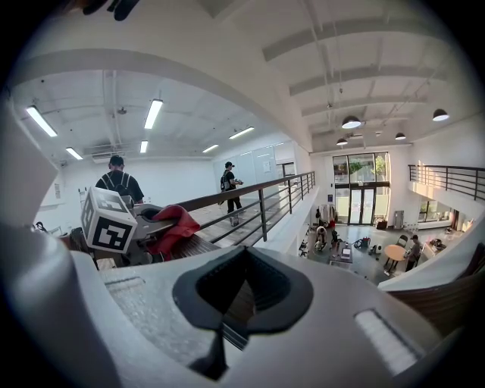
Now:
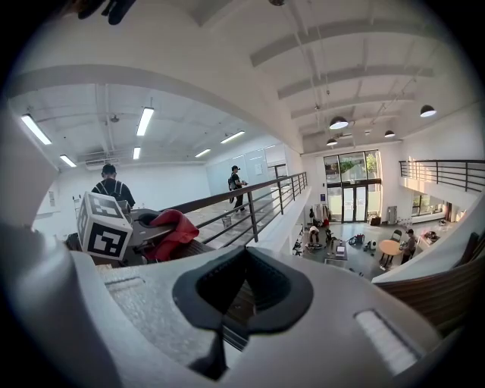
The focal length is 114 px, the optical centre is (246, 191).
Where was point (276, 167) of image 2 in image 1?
[283, 165]
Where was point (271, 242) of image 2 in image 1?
[280, 242]
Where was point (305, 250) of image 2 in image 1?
[309, 250]
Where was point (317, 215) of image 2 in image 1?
[324, 216]
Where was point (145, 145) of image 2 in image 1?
[153, 138]
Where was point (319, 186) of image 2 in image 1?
[327, 187]
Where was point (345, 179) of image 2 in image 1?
[353, 181]
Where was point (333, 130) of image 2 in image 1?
[344, 130]
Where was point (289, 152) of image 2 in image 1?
[298, 150]
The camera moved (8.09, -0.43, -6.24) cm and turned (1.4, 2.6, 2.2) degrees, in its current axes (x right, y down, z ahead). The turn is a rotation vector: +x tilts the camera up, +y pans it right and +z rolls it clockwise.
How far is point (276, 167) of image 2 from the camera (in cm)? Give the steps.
Same point in image 1: (283, 165)
Lens distortion: small
Corrected for the turn = (283, 165) rotated by (-1.4, -2.6, -2.2) degrees = (276, 167)
Parallax in x = 276 - 276 = 0 px, too small to triangulate
Estimated depth: about 814.3 cm
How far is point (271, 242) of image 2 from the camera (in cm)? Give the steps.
Same point in image 1: (280, 242)
Lens distortion: small
Corrected for the turn = (280, 242) rotated by (-1.4, -2.6, -2.2) degrees = (277, 243)
Parallax in x = 277 - 271 = 6 px, too small to triangulate
Estimated depth: about 174.2 cm
